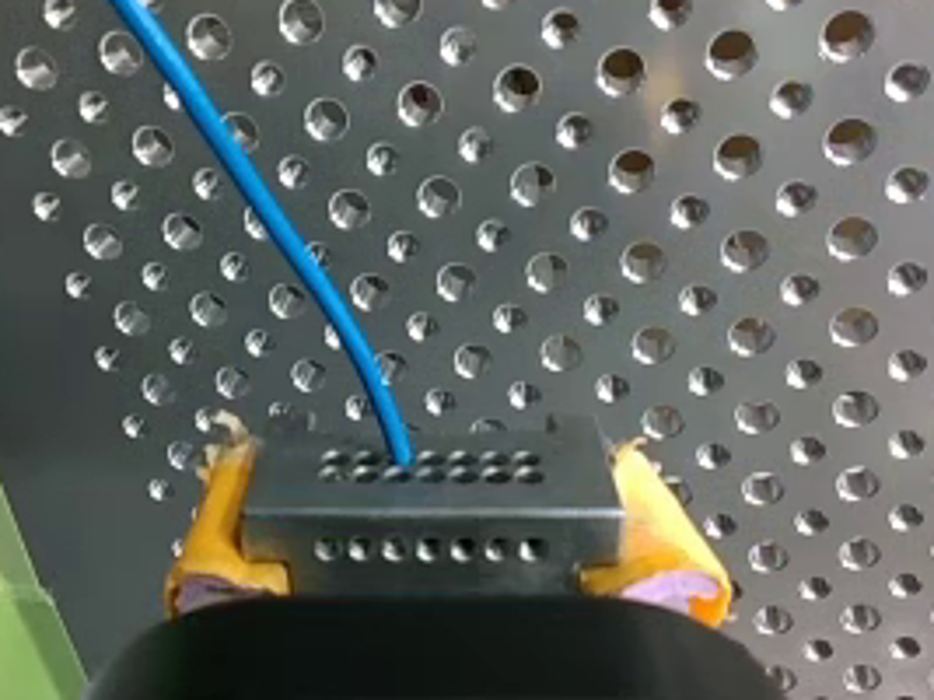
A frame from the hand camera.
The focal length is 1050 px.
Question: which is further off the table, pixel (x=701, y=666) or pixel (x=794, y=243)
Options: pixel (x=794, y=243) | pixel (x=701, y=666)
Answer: pixel (x=701, y=666)

